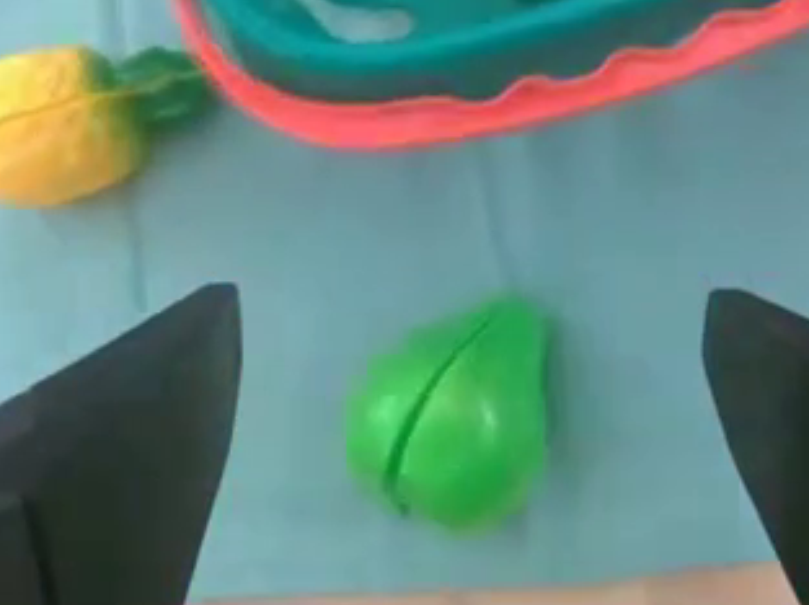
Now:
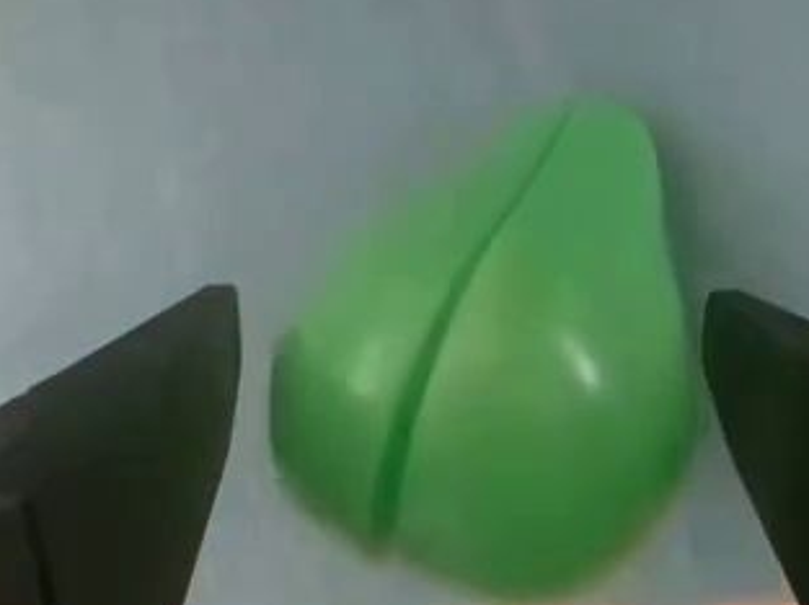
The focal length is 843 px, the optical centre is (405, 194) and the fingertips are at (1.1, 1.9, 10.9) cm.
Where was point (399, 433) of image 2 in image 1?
[405, 437]
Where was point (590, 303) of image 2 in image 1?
[499, 396]
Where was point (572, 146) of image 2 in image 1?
[500, 322]
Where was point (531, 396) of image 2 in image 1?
[468, 425]
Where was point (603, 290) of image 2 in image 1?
[504, 384]
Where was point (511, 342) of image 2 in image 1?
[460, 404]
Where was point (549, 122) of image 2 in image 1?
[492, 312]
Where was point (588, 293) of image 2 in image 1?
[498, 391]
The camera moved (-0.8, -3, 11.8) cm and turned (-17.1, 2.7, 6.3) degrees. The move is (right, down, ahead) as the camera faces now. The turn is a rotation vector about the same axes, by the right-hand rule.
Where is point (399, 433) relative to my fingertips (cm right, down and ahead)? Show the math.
In image 1: (405, 437)
Lens distortion: small
Corrected for the turn = (405, 437) rotated by (17.1, -2.7, -6.3) degrees = (378, 180)
Disparity in y = 180 − 433 = -253 px
Pixels from centre = 180 − 194 = -14 px
Depth = (focal length × move down − pixels from centre × move ahead) / disparity = (843 × (-3) − (-14) × 11.8) / (-253) = (-2529 − (-165.2)) / (-253) = -2363.8 / (-253) = 9.3 cm
Right of the camera = (x − centre x) × depth / focal length = (399 − 405) × 9.3 / 843 = -0.1 cm
Down from the camera = (y − centre y) × depth / focal length = (433 − 194) × 9.3 / 843 = 2.6 cm
From the fingertips = (right, down, depth) − fingertips = (-0.1, 2.6, 9.3) − (1.1, 1.9, 10.9) = (-1.2, 0.7, -1.6) cm
Between the fingers? yes
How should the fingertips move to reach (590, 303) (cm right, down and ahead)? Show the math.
In image 1: (499, 396)
Lens distortion: small
Corrected for the turn = (499, 396) rotated by (17.1, -2.7, -6.3) degrees = (464, 132)
Disparity in y = 132 − 303 = -171 px
Pixels from centre = 132 − 194 = -62 px
Depth = (focal length × move down − pixels from centre × move ahead) / disparity = (843 × (-3) − (-62) × 11.8) / (-171) = (-2529 − (-731.6)) / (-171) = -1797.4 / (-171) = 10.5 cm
Right of the camera = (x − centre x) × depth / focal length = (590 − 405) × 10.5 / 843 = 2.3 cm
Down from the camera = (y − centre y) × depth / focal length = (303 − 194) × 10.5 / 843 = 1.4 cm
From the fingertips = (right, down, depth) − fingertips = (2.3, 1.4, 10.5) − (1.1, 1.9, 10.9) = (1.2, -0.5, -0.4) cm
Between the fingers? yes
